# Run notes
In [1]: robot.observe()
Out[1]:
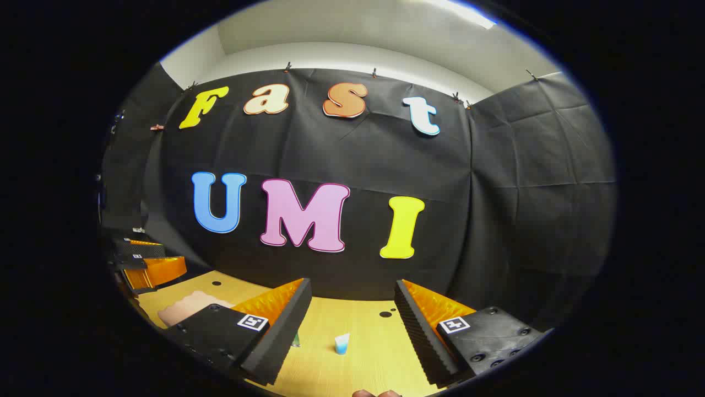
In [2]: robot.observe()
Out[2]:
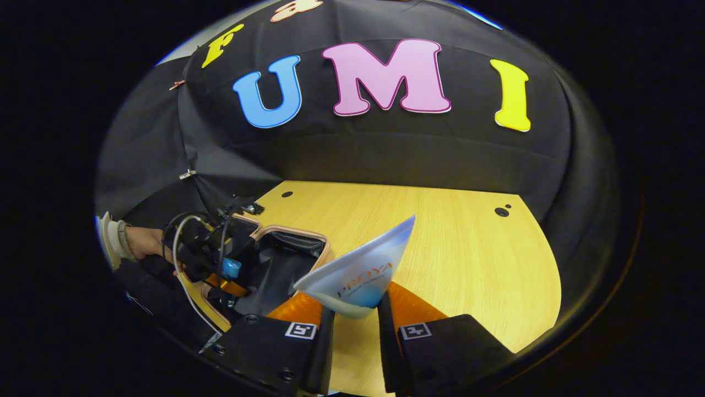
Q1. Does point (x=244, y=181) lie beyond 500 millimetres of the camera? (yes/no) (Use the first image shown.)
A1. yes

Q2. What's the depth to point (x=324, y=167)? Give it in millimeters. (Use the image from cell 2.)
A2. Roughly 739 millimetres from the viewpoint.

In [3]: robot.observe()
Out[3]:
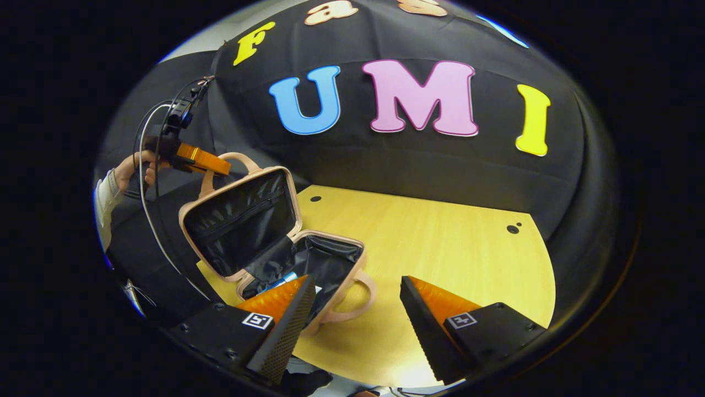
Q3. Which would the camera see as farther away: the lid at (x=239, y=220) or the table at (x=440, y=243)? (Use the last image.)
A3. The table is the farther one.

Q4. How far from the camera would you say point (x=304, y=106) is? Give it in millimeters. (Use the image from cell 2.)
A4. I'd say 535 millimetres.

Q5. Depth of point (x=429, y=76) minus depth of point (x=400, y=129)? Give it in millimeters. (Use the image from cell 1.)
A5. It's 120 millimetres deeper.

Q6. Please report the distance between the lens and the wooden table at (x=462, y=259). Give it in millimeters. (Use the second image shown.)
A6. Somewhere near 357 millimetres.

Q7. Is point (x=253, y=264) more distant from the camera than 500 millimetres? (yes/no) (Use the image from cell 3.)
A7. no

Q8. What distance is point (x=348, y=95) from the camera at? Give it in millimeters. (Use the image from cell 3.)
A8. Point (x=348, y=95) sits about 535 millimetres away.

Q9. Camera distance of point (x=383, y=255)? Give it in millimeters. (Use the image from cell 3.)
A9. Looks like 502 millimetres.

